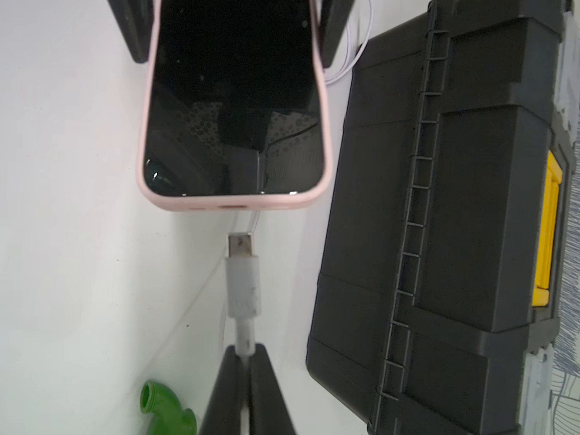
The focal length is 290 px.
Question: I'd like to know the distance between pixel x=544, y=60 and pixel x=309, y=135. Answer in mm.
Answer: about 269 mm

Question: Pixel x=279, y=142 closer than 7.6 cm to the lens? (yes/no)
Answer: no

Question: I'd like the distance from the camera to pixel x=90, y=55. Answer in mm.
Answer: about 175 mm

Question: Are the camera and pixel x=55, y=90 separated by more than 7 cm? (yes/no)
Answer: yes

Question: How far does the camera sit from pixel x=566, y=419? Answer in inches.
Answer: about 20.0 in

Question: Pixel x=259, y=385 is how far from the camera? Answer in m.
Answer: about 0.078 m

